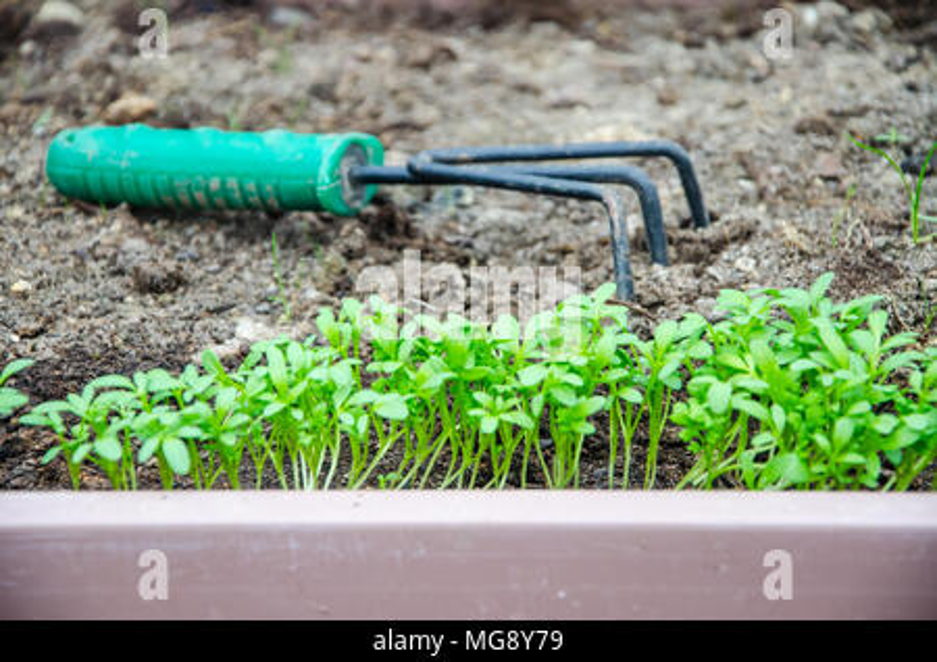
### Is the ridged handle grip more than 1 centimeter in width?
yes

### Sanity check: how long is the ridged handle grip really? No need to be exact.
12 centimeters

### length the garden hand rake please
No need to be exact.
23 centimeters

